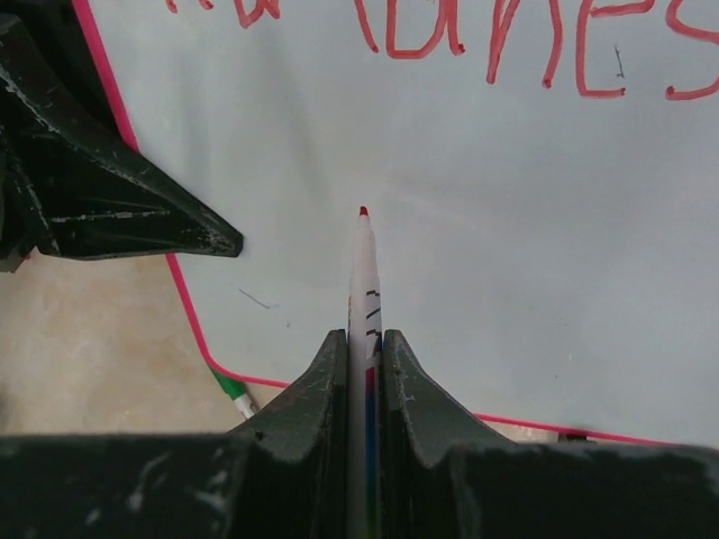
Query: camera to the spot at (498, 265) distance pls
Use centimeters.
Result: 21.7 cm.
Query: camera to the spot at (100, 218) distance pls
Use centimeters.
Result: 22.0 cm.
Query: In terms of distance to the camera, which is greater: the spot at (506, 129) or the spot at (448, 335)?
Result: The spot at (448, 335).
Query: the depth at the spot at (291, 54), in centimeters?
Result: 16.9 cm.
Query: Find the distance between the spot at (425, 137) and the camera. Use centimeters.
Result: 18.1 cm.
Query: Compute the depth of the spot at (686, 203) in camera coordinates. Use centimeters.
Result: 17.8 cm.
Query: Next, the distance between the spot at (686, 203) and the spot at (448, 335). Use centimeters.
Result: 12.6 cm.
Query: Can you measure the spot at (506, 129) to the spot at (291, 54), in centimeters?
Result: 8.0 cm.
